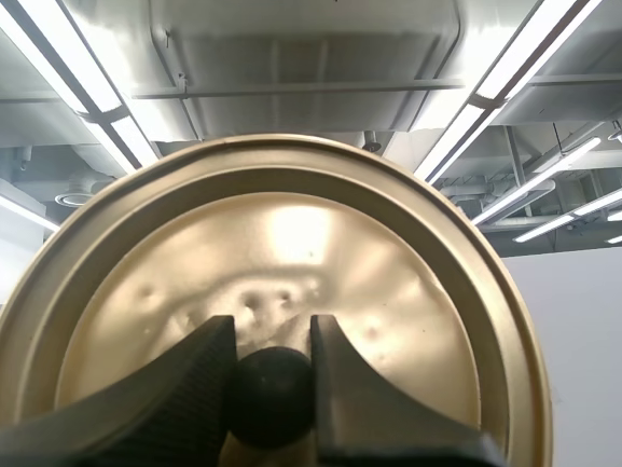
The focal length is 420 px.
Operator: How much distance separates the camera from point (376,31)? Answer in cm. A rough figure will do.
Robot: Approximately 147 cm.
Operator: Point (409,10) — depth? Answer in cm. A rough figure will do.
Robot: Roughly 140 cm.
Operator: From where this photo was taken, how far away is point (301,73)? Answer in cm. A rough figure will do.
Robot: Somewhere near 162 cm.
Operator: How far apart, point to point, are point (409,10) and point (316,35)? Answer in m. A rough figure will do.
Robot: Roughly 0.33 m.
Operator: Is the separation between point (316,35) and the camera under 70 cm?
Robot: No
